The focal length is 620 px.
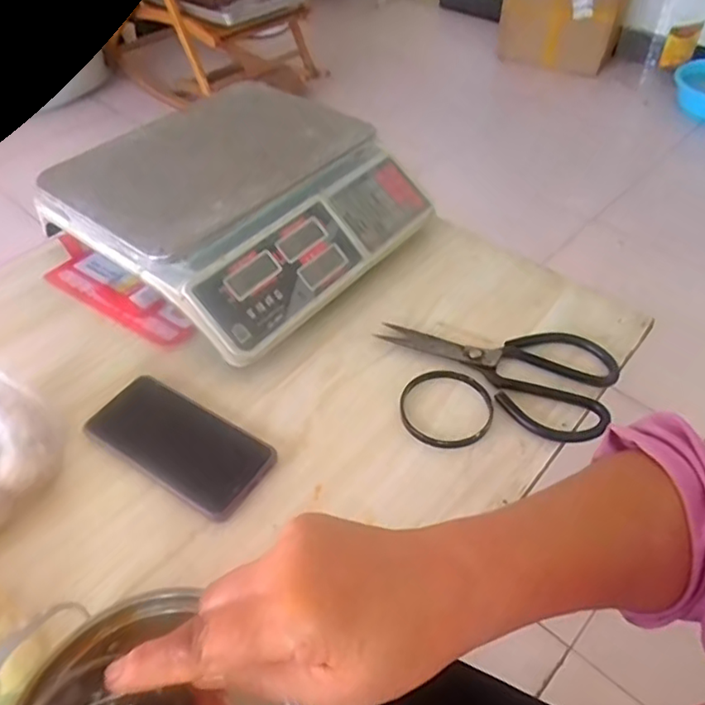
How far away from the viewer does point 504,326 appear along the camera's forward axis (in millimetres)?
625

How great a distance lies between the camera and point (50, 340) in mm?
635

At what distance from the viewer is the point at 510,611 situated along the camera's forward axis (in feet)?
0.867

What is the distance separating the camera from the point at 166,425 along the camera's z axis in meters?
0.531

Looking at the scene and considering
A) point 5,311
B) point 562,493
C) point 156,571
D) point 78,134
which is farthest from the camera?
point 78,134

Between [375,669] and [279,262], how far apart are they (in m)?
0.444

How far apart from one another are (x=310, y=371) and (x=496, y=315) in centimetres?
20.3

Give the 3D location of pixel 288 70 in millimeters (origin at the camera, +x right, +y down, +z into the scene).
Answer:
(-259, -1136, 2484)

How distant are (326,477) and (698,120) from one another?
7.650 feet

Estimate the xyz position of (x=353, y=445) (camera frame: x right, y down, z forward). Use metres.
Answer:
(0.001, 0.080, 0.531)

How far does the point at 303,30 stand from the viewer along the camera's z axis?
2419mm

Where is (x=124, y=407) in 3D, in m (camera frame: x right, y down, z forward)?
(-0.203, 0.049, 0.548)

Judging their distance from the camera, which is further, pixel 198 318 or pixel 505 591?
pixel 198 318

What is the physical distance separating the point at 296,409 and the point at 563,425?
9.37 inches

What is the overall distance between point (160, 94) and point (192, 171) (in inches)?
83.68

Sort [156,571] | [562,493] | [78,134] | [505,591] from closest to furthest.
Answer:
1. [505,591]
2. [562,493]
3. [156,571]
4. [78,134]

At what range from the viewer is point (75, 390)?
23.01 inches

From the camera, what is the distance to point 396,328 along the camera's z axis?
62.5 cm

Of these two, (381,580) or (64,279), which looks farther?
(64,279)

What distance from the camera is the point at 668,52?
7.858ft

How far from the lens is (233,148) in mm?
690

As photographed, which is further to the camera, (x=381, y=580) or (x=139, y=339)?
(x=139, y=339)

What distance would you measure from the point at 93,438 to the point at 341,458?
0.707 feet
